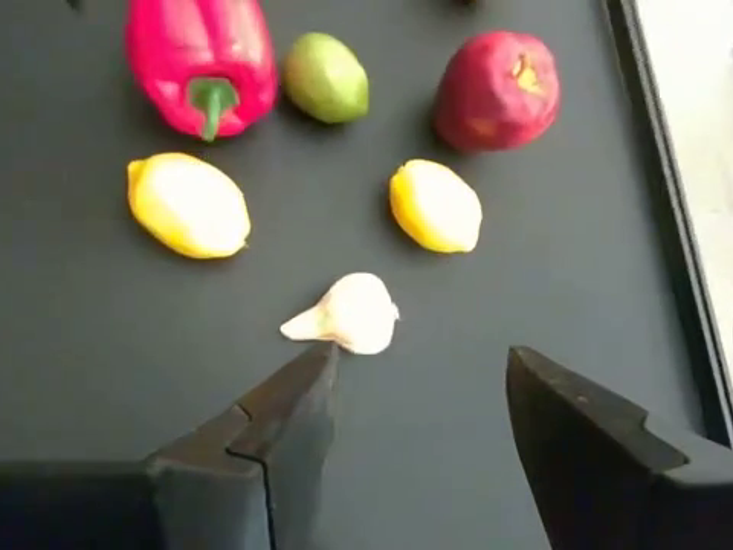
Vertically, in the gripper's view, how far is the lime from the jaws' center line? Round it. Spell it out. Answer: up six centimetres
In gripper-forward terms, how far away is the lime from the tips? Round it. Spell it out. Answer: twenty-three centimetres
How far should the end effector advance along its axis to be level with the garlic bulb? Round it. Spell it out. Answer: sixteen centimetres
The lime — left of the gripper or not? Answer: yes
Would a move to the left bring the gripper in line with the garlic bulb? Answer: yes
